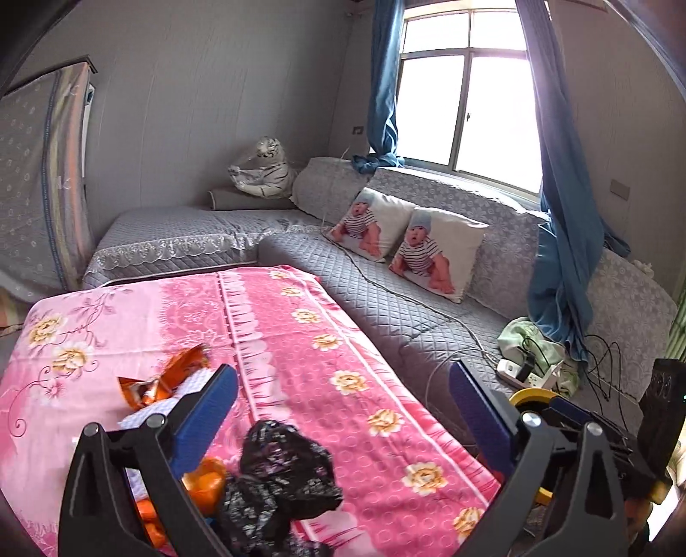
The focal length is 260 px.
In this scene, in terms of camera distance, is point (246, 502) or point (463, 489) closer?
point (246, 502)

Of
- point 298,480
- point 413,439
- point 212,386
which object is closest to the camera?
point 212,386

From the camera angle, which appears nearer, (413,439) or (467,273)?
(413,439)

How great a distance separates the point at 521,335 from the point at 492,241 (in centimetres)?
52.9

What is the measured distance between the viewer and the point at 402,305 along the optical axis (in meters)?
0.891

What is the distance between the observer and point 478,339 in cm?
76.0

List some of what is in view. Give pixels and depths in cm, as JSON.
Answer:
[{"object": "pink flowered cloth", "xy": [326, 326], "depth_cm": 47.1}, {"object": "crumpled black plastic bag", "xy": [283, 467], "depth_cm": 18.8}]

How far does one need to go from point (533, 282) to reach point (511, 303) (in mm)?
174

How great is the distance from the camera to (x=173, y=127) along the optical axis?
4.706ft

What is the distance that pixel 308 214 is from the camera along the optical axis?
2.032 metres

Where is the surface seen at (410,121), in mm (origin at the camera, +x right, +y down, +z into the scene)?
(544, -1385, 1782)

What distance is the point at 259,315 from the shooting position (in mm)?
460

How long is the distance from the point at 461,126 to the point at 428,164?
400mm

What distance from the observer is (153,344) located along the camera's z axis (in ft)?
1.112

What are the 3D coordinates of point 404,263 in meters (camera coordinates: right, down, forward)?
(0.278, -0.125, 1.167)

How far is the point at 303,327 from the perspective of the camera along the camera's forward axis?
45.1 centimetres

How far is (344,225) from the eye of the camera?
140.8 centimetres

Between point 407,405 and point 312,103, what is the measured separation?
2.634m
